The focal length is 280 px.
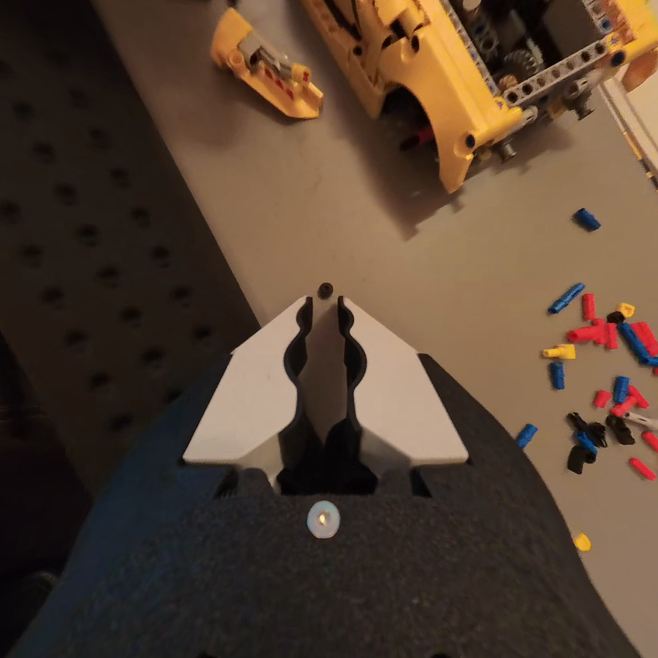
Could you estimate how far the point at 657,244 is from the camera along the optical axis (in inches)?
6.75

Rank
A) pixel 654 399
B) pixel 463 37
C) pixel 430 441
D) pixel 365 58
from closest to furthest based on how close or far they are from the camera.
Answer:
pixel 430 441
pixel 463 37
pixel 365 58
pixel 654 399

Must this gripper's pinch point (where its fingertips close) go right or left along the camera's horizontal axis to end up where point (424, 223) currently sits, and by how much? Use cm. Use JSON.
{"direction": "right", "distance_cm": 5.7}

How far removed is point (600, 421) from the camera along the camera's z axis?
166 mm

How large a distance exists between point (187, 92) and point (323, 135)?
79 mm

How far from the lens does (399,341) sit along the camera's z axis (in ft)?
0.33

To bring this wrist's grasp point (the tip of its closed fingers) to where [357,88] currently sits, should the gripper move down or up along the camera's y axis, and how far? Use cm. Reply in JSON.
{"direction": "up", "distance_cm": 12.3}

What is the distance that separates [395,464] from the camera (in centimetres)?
6.5

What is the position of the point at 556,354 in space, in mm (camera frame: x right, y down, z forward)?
(132, 15, 160)

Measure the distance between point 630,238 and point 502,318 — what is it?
97 mm

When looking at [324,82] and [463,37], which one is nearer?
[463,37]

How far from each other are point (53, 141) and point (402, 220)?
0.17 metres

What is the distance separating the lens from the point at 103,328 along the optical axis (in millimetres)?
125

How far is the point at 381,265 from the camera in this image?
0.528ft

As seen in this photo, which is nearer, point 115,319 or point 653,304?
point 115,319

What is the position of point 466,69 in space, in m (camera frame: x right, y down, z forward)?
(0.059, -0.110, 0.117)

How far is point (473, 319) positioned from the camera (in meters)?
0.16

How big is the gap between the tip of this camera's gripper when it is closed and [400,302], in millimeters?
44

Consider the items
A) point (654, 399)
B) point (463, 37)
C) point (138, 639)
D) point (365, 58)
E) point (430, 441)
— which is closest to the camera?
point (138, 639)

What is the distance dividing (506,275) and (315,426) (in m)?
0.14

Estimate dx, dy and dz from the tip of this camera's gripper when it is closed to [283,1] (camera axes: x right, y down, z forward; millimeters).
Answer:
(-26, -175, 8)

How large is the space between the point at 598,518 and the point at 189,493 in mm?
232

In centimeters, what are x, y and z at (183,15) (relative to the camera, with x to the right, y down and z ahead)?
(-8.2, -17.7, 15.6)

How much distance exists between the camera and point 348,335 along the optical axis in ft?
0.34

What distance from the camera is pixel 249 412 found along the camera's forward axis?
74mm

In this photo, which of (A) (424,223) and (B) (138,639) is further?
(A) (424,223)

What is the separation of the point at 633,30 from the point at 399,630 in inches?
9.04
